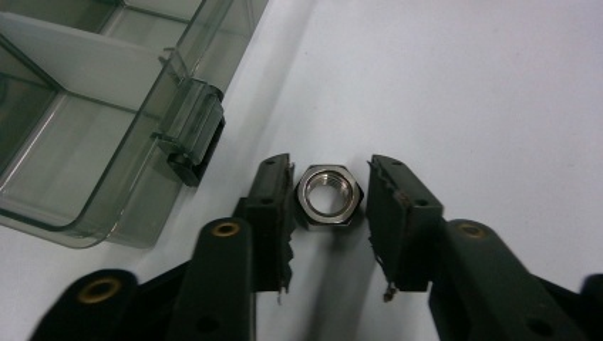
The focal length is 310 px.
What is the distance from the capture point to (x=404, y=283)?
0.245ft

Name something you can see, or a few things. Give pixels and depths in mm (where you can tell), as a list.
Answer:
- steel hex nut (327,195): 112 mm
- clear grey compartment box (86,149)

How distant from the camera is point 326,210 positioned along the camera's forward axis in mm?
110

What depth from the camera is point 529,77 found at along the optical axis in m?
0.13

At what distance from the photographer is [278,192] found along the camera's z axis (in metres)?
0.07

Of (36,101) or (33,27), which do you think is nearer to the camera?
(33,27)

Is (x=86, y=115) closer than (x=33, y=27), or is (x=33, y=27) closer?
(x=33, y=27)

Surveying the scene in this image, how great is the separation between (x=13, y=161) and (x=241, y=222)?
10.3cm

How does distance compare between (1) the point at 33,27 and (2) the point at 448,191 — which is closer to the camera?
(1) the point at 33,27

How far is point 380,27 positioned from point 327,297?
0.12 metres

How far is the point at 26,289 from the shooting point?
0.326 feet

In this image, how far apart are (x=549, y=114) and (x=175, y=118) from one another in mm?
145

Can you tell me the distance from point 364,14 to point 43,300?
0.17 metres

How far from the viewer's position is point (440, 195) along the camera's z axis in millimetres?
114

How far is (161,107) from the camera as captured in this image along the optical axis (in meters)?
0.08

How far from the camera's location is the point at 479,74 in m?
0.13

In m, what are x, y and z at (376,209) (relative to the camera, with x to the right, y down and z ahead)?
(0.021, 0.011, 0.088)

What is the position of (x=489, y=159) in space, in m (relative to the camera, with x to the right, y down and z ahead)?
(0.073, -0.004, 0.120)
